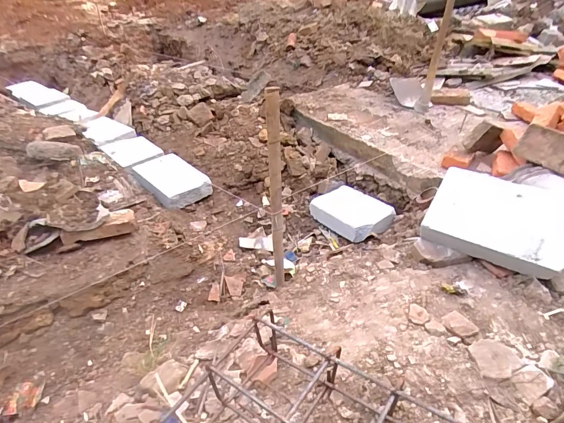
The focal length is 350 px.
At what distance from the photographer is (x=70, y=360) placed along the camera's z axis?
3.236 ft

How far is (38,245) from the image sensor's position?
1.062 m

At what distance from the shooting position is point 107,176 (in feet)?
4.603

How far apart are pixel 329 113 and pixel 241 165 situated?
0.529m

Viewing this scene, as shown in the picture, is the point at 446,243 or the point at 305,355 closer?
the point at 305,355

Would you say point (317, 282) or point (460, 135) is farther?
point (460, 135)

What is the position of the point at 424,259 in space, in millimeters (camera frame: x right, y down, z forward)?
(380, 128, 934)

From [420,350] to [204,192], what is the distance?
1078mm

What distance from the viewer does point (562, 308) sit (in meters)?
0.806

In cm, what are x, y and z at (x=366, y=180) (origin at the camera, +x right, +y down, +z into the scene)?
(36.2, -13.5, 151.7)

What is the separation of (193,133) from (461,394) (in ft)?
4.950

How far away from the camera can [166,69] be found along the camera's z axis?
7.546 feet

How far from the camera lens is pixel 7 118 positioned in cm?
160.5

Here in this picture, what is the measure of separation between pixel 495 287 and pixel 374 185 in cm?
72.3

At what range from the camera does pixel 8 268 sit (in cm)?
102.0

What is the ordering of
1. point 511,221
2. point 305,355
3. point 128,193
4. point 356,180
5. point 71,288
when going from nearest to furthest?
point 305,355 < point 511,221 < point 71,288 < point 128,193 < point 356,180

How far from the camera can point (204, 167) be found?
1.635 meters

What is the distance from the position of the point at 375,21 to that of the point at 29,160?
2.309 meters

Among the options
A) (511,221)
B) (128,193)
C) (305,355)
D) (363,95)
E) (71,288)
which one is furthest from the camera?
(363,95)

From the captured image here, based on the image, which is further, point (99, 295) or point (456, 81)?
point (456, 81)

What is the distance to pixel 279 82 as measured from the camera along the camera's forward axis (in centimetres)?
258.5

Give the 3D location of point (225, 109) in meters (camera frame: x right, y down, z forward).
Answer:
(-0.287, -0.517, 1.797)

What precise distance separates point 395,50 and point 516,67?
0.754 metres
